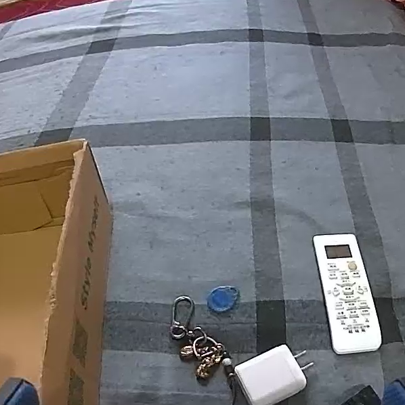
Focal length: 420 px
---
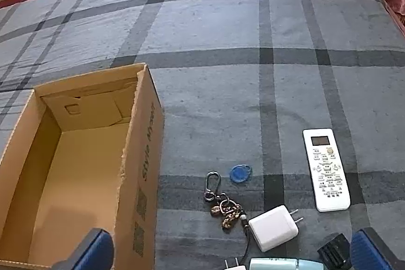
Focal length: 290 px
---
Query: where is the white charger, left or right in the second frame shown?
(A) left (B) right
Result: (B) right
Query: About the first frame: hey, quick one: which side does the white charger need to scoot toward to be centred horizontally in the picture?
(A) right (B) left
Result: (B) left
